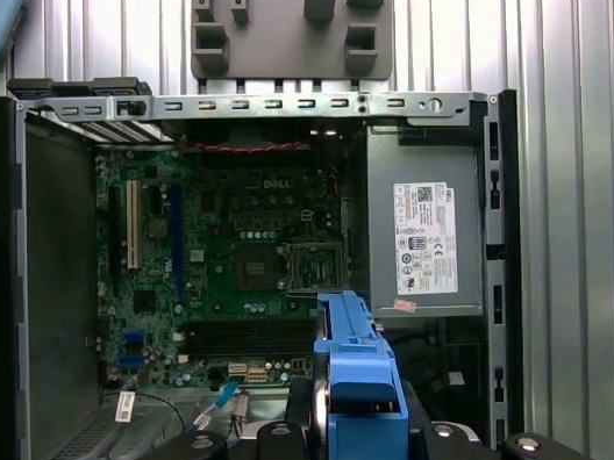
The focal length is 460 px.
Between the surface at column 77, row 304 and the surface at column 495, row 389, the object deeper in the scene is the surface at column 77, row 304.
The surface at column 118, row 443 is at a depth of 38 centimeters.
The surface at column 226, row 410 sits deeper in the scene than the surface at column 428, row 235, by 15 centimeters.
The surface at column 142, row 316 sits 46 centimeters from the camera.
The surface at column 118, row 443 and the surface at column 428, row 235 sit about 30 centimeters from each other.
Along the camera's viewing axis, the surface at column 342, row 26 is 47 centimeters out.
